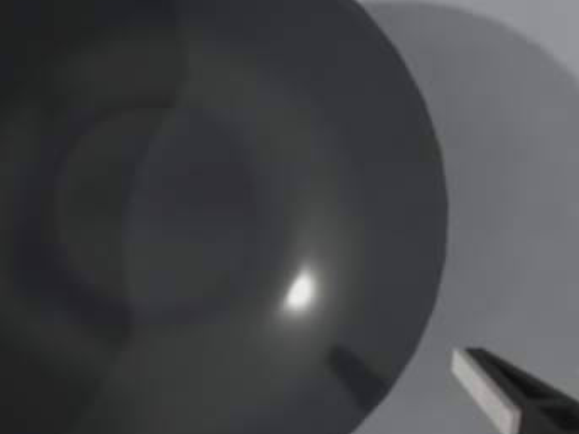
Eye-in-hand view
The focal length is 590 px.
How far from the camera would you say the bowl near [144, 208] is (metres)? Leave out the unit.
0.209
How far from the camera would you say pixel [343, 141] is (metres)? Leave out the unit.
0.195
How far from the camera would you say pixel [576, 203] is (metres)? Leave out the unit.
0.234
How far from the camera would you say pixel [169, 210] is (metres)? Leave out the unit.
0.210
